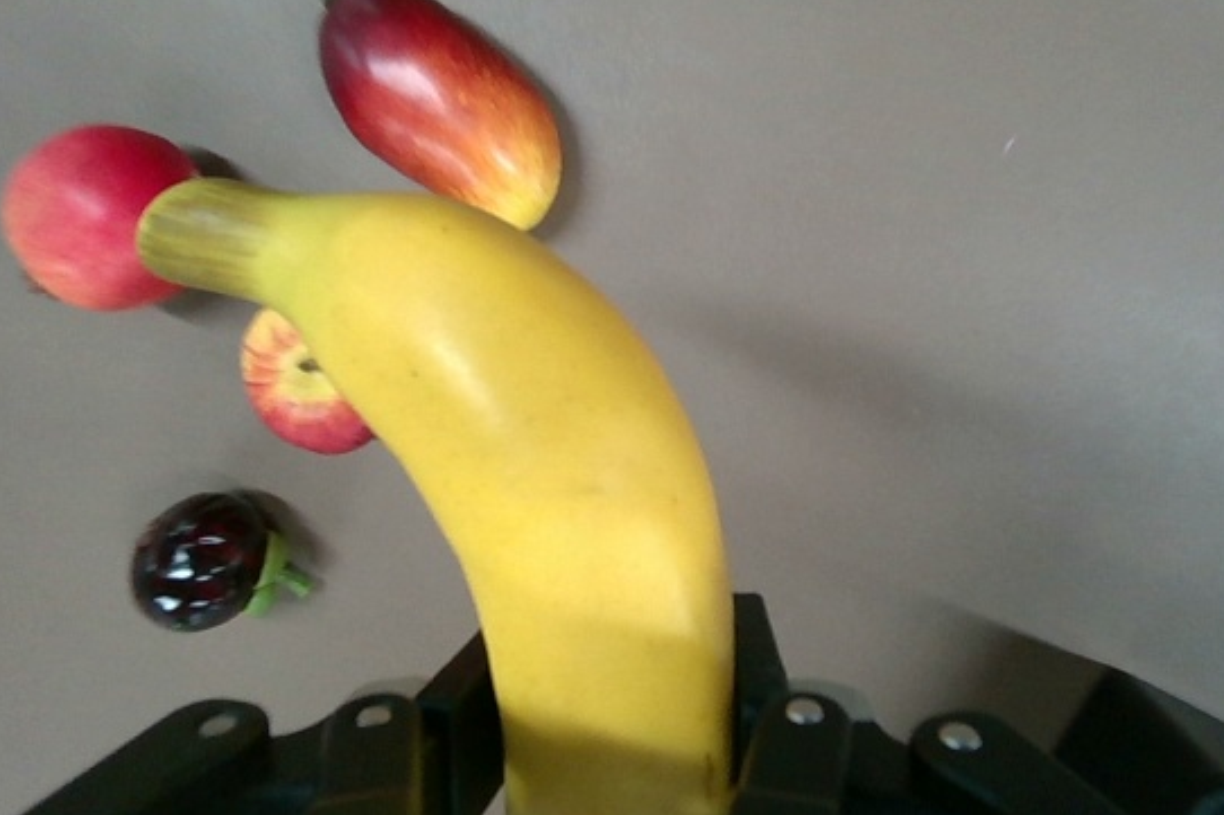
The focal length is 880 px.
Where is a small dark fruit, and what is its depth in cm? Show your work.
Pixel: (206, 563)
Edges: (199, 495), (232, 619)
Size in the image = sqrt((232 - 199)**2 + (619 - 495)**2) = 128 px
Physical size ~ 5.7 cm
Depth = focal length * physical size / size in the image = 880 * 5.7 / 128 = 39.2 cm
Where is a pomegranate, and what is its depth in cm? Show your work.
Pixel: (80, 220)
Edges: (82, 309), (108, 125)
Size in the image = sqrt((108 - 82)**2 + (309 - 125)**2) = 186 px
Physical size ~ 7.5 cm
Depth = focal length * physical size / size in the image = 880 * 7.5 / 186 = 35.5 cm
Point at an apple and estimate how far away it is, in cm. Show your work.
Pixel: (301, 393)
Edges: (247, 329), (334, 453)
Size in the image = sqrt((334 - 247)**2 + (453 - 329)**2) = 151 px
Physical size ~ 6.0 cm
Depth = focal length * physical size / size in the image = 880 * 6.0 / 151 = 35.0 cm
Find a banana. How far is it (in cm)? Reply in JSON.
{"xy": [547, 536], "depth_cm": 10.7}
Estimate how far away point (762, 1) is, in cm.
37.7
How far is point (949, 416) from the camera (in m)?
0.396
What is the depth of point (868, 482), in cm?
40.3
